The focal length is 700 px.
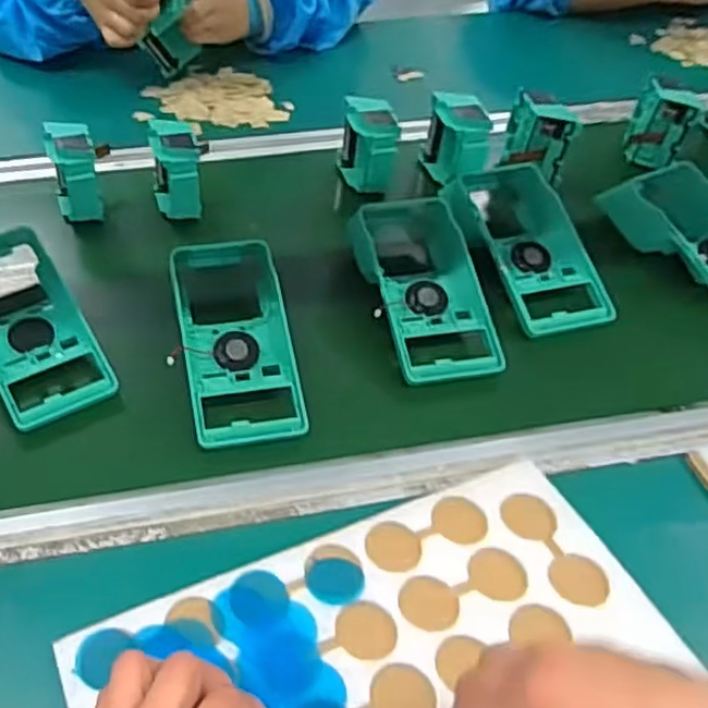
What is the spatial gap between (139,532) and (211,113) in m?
0.56

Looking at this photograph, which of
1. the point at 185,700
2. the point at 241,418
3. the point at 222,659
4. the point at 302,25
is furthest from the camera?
the point at 302,25

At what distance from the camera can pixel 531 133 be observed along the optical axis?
76.7 cm

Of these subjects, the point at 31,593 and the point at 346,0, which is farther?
the point at 346,0

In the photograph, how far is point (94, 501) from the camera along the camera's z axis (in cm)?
44.8

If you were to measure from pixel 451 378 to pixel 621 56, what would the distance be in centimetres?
71.5

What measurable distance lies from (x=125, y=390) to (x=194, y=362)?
0.191ft

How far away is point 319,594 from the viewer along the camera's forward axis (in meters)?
0.41

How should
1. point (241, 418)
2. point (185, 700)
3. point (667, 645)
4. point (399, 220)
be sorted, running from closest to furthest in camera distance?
point (185, 700)
point (667, 645)
point (241, 418)
point (399, 220)

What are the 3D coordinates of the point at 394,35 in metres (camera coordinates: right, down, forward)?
(0.049, -0.460, 1.077)

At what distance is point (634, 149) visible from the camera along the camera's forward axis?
844 millimetres

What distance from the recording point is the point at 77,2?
33.08 inches

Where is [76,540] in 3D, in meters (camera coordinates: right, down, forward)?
(-0.178, 0.120, 0.418)

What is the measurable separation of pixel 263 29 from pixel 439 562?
0.77 m

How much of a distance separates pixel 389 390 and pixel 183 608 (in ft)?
0.79

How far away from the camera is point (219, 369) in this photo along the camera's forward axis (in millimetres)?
519

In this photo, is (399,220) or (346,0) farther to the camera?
(346,0)

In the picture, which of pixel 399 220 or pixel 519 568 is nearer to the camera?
pixel 519 568

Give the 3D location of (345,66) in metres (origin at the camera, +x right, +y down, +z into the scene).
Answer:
(-0.020, -0.384, 0.984)

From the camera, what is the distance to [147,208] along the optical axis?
0.68 m

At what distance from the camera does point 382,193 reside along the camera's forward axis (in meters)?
0.74

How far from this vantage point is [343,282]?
2.081 feet

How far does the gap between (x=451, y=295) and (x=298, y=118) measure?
0.35m
